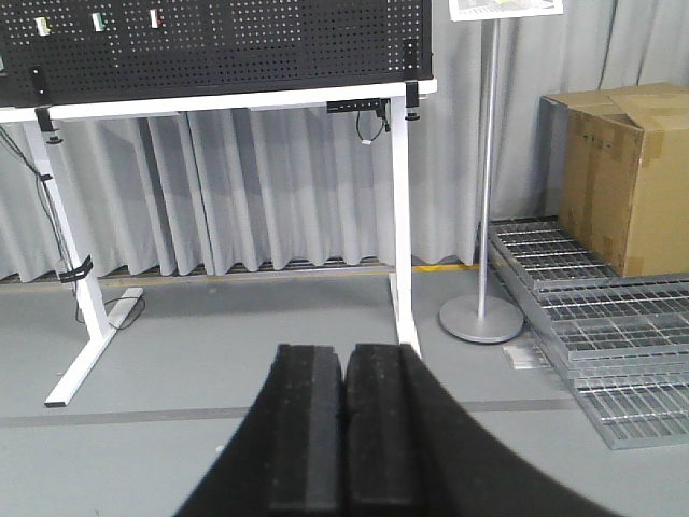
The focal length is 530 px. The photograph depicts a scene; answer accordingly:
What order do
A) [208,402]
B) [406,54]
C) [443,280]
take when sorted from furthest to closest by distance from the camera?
[443,280], [208,402], [406,54]

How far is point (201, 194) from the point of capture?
82.01 inches

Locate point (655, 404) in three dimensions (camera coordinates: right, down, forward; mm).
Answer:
(802, 411, 1379)

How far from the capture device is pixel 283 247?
2.215 metres

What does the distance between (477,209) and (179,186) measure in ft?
3.854

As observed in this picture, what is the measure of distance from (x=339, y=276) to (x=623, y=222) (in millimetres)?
1072

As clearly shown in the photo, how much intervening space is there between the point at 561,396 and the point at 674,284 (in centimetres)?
53.5

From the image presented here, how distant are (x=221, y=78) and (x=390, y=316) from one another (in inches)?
40.28

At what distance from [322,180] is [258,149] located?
27.8 cm

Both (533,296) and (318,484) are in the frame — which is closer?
(318,484)

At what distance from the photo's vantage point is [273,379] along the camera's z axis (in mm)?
102

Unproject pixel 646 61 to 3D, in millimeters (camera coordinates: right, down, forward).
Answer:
(1152, -689, 2034)

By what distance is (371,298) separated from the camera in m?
2.026

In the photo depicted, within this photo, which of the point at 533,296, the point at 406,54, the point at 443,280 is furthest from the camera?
the point at 443,280

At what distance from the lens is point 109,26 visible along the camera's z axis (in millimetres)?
1211

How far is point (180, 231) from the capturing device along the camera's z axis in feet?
7.072

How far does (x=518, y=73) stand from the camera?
2.029m

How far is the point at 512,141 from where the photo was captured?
2.158m

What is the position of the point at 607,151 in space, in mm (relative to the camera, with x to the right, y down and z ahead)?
(802, -279, 1621)

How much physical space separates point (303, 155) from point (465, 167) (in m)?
0.620

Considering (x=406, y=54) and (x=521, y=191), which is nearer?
(x=406, y=54)

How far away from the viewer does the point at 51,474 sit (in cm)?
132.7

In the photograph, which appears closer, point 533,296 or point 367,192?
point 533,296
